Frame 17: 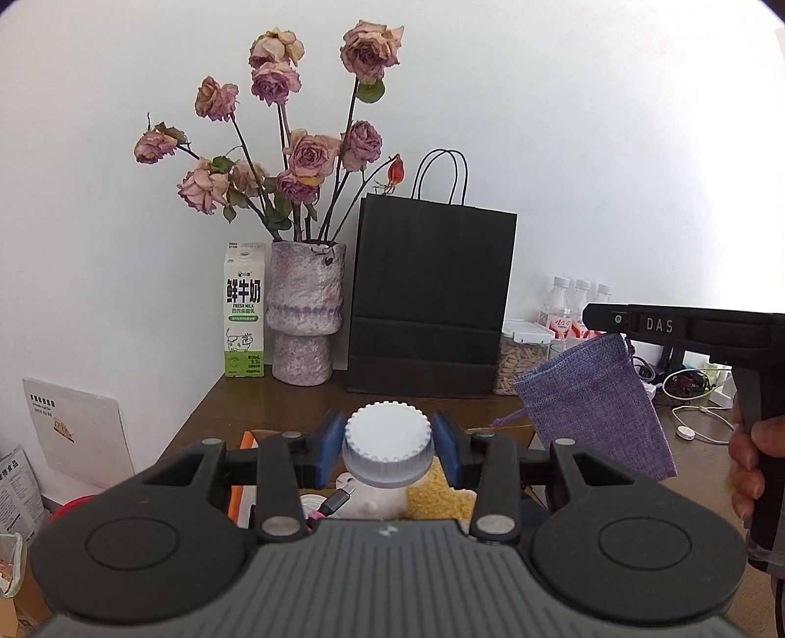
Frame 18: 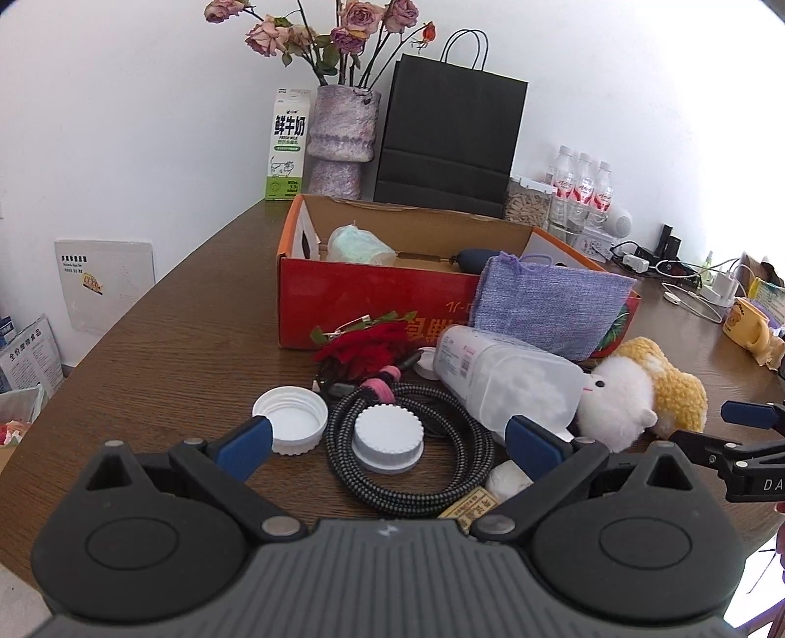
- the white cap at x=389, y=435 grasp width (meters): 0.037
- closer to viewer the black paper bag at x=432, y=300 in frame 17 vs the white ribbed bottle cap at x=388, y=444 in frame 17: white ribbed bottle cap
